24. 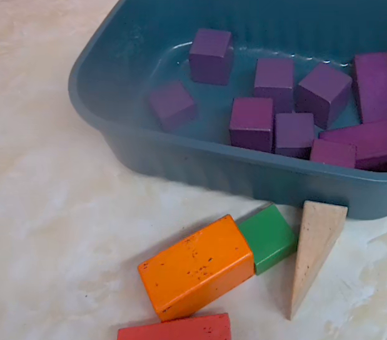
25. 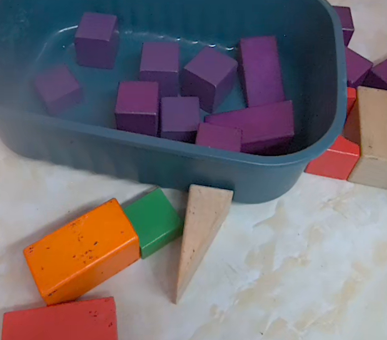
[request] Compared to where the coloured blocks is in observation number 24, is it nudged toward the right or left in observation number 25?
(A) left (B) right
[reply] A
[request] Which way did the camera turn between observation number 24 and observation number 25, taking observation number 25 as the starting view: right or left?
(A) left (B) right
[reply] A
